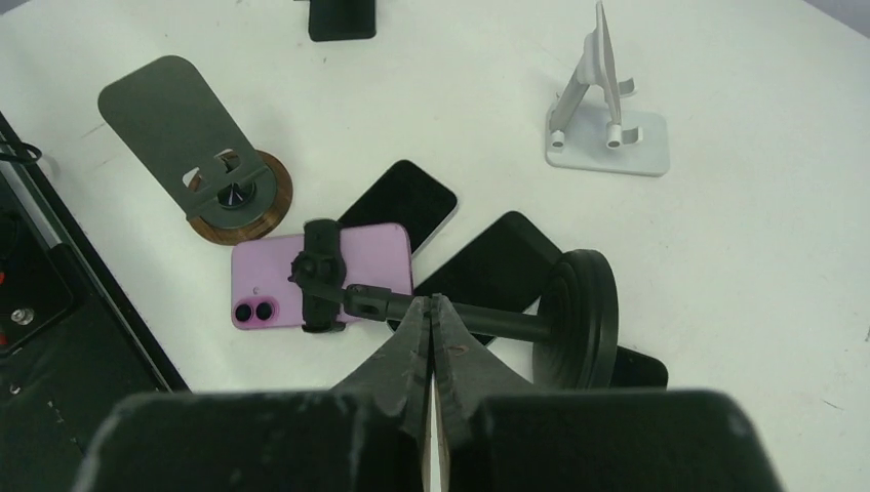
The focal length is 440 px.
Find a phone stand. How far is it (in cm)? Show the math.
Position in the image: (228, 183)
Endpoints: (159, 182), (234, 121)
Size in the image = √((234 - 159)² + (182 - 121)²) = 97 px
True size ≈ 7.0 cm
Distance = focal length × true size / size in the image = 440 × 7.0 / 97 = 31.8 cm
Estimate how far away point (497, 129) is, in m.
0.415
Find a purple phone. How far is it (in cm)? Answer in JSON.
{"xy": [376, 245], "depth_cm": 35.2}
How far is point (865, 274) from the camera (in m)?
0.361
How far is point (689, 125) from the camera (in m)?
0.415
